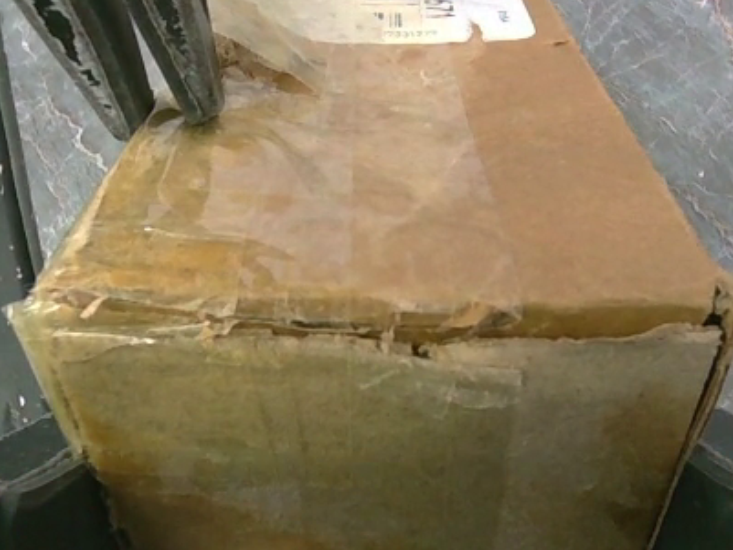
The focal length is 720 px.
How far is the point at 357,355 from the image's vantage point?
72 mm

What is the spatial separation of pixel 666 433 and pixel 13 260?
288 millimetres

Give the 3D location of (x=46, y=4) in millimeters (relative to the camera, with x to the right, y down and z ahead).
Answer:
(-36, -30, 80)

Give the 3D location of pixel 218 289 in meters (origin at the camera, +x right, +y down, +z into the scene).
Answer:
(-0.015, 0.001, 0.072)

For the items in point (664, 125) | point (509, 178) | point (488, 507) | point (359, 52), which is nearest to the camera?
point (488, 507)

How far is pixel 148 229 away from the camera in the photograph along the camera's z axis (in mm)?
79

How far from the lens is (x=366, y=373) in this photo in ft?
0.24

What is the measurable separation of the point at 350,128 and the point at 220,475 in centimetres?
5.0

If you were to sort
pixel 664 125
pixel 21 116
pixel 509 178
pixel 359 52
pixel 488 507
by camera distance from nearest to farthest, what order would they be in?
1. pixel 488 507
2. pixel 509 178
3. pixel 359 52
4. pixel 664 125
5. pixel 21 116

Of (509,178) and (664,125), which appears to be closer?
(509,178)

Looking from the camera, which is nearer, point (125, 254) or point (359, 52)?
point (125, 254)

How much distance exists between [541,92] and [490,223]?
4.1 cm

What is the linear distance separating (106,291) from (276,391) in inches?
0.77

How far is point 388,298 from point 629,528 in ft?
0.13

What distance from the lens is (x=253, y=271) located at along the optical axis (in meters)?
0.07

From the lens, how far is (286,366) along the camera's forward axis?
0.239 feet

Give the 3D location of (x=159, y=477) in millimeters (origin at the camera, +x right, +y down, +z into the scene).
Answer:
(-23, 23, 83)

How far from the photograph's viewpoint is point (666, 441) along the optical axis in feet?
0.25

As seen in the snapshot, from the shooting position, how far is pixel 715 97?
264 mm

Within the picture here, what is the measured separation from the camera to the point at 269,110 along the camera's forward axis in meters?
0.11

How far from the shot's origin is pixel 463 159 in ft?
0.31

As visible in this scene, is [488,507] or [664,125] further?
[664,125]
